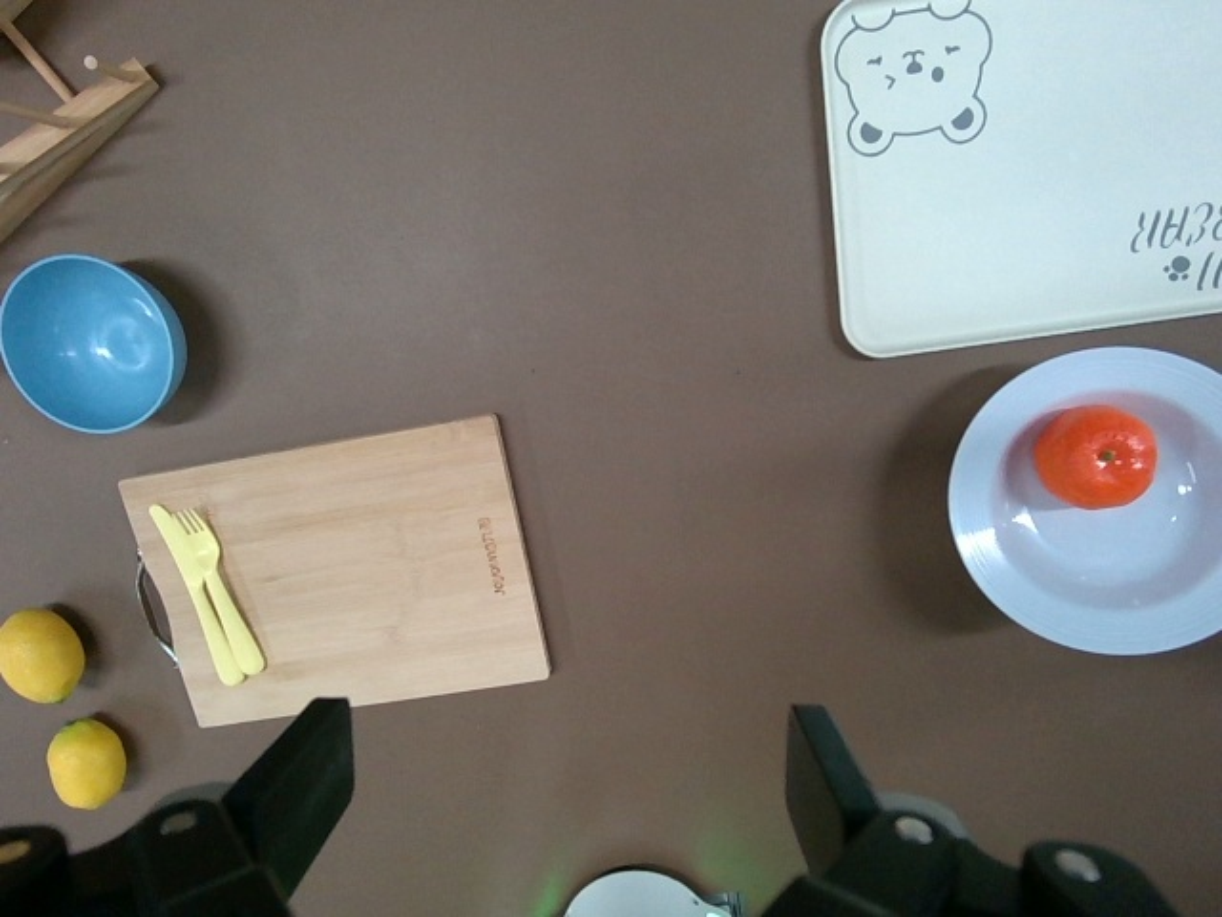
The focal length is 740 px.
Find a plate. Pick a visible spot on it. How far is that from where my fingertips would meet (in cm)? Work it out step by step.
Where the fingertips would meet: pixel (570, 746), depth ≈ 16.4 cm
Plate: pixel (1104, 574), depth ≈ 63.2 cm
Forward = object depth - fingertip depth = 63.2 - 16.4 = 46.8 cm
Right of the fingertips ≈ 43.0 cm
Down from the fingertips ≈ 3.0 cm
Distance = sqrt(forward^2 + right^2 + down^2) = sqrt(46.8^2 + 43.0^2 + 3.0^2) = 63.6 cm
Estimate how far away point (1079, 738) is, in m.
0.675
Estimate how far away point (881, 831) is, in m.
0.105
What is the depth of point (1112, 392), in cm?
58.4
